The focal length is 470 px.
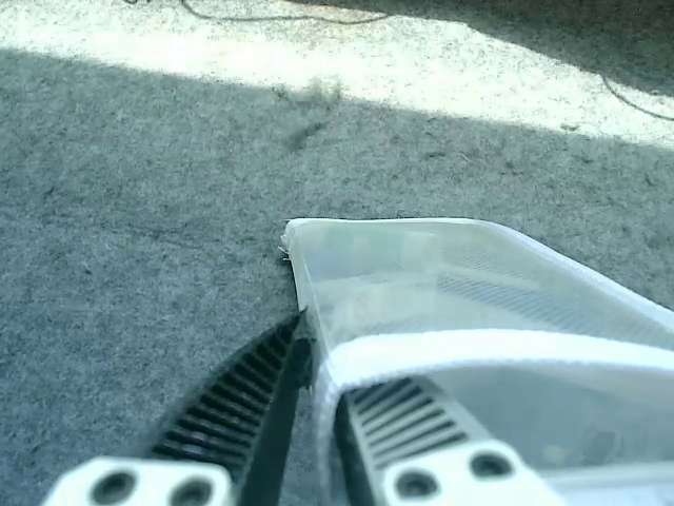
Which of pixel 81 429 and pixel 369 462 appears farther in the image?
pixel 81 429

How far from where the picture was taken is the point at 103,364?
28.7cm

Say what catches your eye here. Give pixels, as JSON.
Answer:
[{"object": "pouch", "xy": [453, 277]}]

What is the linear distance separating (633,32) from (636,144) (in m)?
0.097

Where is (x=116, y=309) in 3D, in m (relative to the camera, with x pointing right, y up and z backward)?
(-0.137, -0.035, -0.297)

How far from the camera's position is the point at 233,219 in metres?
0.314

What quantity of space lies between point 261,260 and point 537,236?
0.578 ft

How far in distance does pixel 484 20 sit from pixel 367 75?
0.330 feet

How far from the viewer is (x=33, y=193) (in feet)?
1.059

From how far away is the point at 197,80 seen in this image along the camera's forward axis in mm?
348

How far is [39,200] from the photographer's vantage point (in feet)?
1.054

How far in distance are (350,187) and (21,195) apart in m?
0.222

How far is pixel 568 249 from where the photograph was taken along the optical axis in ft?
0.989

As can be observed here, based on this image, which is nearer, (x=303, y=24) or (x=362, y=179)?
(x=362, y=179)

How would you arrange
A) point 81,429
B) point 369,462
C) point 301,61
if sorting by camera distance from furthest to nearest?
1. point 301,61
2. point 81,429
3. point 369,462

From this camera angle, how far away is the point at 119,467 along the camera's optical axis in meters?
0.075

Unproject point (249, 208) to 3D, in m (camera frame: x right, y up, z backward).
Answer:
(-0.058, 0.029, -0.316)

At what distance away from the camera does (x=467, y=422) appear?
0.291 ft
